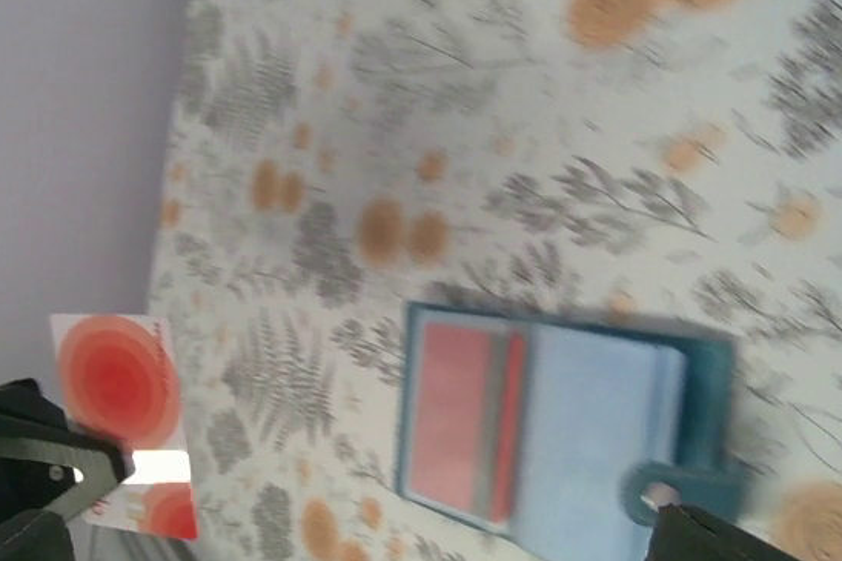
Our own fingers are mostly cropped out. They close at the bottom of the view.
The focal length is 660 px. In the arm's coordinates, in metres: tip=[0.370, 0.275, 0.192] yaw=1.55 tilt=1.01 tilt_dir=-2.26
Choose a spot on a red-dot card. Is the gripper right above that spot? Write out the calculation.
Red-dot card: pixel (112, 346)
Spot straight below the gripper: (829, 453)
Gap right in the image ≈ -0.160 m
Gap up in the image ≈ 0.036 m
Image right, in the arm's axes = (cos(yaw), sin(yaw)) = (cos(1.55), sin(1.55)) = (0.021, 1.000)
Image up, in the arm's axes = (-sin(yaw), cos(yaw)) = (-1.000, 0.021)
Move = gap right × image right + gap up × image up = -0.160 × (0.021, 1.000) + 0.036 × (-1.000, 0.021) = (-0.039, -0.159) m
New position = tip + move = (0.370, 0.275) + (-0.039, -0.159) = (0.331, 0.116) m
Length of the move = √((-0.039)² + (-0.159)²) = 0.164 m
Lined up (within 0.02 m)? 0.164 ≥ 0.02, so no
